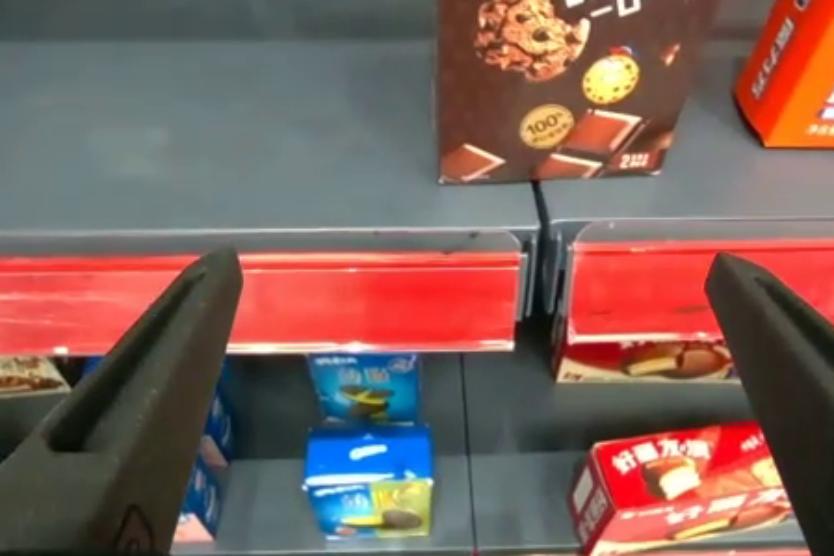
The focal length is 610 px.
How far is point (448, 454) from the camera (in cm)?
58.1
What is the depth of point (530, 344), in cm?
64.8
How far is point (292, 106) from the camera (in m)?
0.272
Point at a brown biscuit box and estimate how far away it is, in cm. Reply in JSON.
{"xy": [573, 28], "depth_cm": 19.5}
